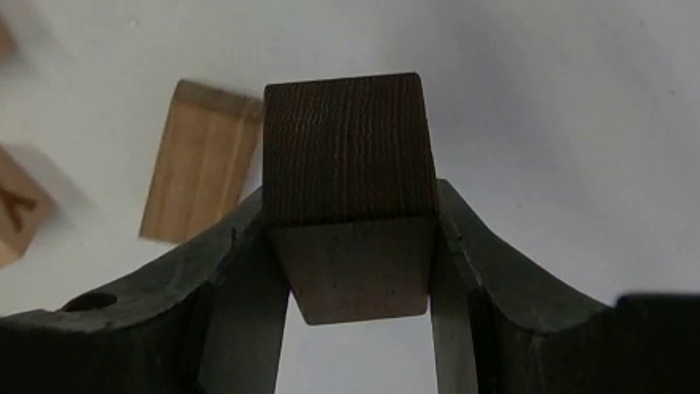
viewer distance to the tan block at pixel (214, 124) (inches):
7.8
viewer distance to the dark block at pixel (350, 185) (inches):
4.2
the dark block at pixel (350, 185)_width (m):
0.030
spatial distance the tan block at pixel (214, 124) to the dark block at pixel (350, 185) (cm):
10.5
